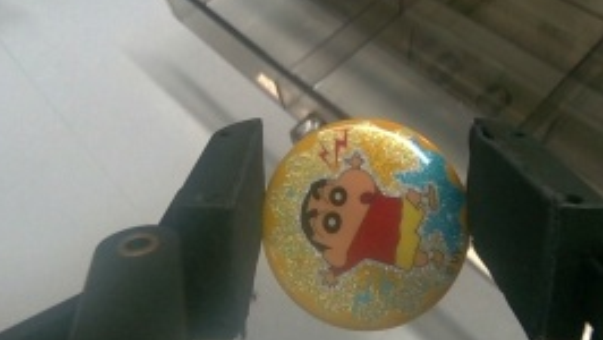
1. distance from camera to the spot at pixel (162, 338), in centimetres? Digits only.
5
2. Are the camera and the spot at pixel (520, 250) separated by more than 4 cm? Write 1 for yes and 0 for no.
1
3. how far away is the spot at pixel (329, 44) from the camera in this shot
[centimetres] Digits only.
24
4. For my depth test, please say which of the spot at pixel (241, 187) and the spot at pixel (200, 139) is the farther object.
spot at pixel (200, 139)
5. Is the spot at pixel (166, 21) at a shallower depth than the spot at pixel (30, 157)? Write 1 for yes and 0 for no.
0
